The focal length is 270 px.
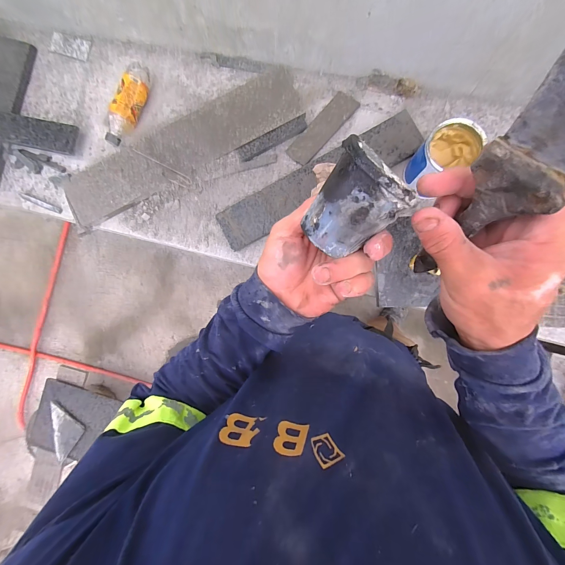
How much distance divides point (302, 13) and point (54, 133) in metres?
0.59

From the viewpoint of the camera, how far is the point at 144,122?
0.64 meters

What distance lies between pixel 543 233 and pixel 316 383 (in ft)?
0.67

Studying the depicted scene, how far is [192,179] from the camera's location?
2.040 feet

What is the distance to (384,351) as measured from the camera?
0.36m

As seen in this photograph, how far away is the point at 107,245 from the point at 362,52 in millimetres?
1387

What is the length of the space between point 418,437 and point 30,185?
91.8 cm

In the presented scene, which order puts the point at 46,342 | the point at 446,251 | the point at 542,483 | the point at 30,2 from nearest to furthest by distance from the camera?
the point at 446,251
the point at 542,483
the point at 30,2
the point at 46,342

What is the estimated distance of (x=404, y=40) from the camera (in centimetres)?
51.0

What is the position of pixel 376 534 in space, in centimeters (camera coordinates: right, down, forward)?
(5.5, 14.7, 16.0)

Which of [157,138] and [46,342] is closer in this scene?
[157,138]

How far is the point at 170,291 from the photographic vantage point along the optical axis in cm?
141.7

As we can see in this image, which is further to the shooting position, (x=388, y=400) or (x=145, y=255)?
(x=145, y=255)

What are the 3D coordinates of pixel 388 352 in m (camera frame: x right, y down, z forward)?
(0.141, 0.093, 0.363)

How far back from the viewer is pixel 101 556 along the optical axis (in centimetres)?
14.7

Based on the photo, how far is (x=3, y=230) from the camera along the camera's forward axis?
1.36 meters

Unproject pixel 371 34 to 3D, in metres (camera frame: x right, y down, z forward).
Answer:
(0.166, -0.464, 0.511)

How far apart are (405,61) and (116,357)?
1617 mm

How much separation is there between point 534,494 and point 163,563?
0.986ft

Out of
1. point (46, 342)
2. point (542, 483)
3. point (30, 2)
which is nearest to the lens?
point (542, 483)

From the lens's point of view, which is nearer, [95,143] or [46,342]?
[95,143]

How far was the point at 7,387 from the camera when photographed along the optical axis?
1.35 metres

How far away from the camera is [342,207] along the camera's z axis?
18.0 centimetres
